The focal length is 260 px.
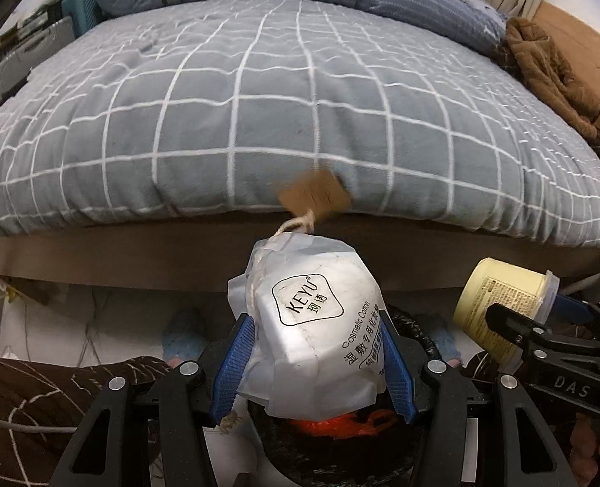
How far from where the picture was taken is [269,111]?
13.8 cm

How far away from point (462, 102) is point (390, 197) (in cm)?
12.1

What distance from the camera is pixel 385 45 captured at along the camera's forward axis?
0.826 feet

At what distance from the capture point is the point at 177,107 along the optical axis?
0.132 metres

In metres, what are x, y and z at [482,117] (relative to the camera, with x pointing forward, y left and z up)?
(0.160, -0.153, 0.111)

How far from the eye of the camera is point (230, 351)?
0.083 metres

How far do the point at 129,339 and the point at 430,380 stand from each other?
0.662 meters

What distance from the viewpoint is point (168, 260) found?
0.834 ft

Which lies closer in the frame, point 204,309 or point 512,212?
point 512,212

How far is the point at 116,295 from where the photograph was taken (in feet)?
1.801

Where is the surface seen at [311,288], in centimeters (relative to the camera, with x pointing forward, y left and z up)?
(10.3, -0.5, -1.8)

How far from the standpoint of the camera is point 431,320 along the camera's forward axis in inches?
22.26

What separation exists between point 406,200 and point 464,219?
0.056 m

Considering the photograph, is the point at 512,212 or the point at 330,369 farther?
the point at 512,212

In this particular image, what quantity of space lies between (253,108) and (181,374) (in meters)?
0.139

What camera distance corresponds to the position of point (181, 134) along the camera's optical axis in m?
0.132

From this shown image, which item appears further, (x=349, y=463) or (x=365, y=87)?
(x=349, y=463)

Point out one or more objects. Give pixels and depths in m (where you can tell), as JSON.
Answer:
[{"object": "brown fleece cloth", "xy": [553, 74]}, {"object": "blue sock", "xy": [184, 334], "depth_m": 0.478}, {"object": "black bag", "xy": [335, 468], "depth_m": 0.246}, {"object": "grey checked duvet", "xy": [272, 108], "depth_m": 0.138}, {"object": "brown paper tag", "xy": [316, 196], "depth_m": 0.152}, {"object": "brown patterned sleeve", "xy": [41, 393]}]
